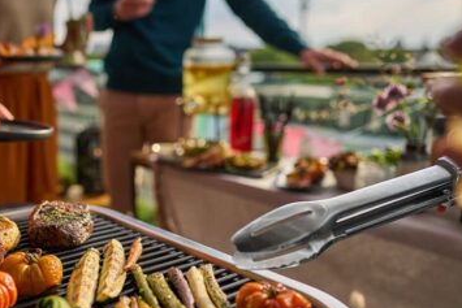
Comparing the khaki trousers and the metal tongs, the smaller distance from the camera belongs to the metal tongs.
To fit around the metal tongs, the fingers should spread four centimetres.
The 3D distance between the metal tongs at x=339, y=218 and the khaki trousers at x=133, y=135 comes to one hundred fifty-four centimetres.
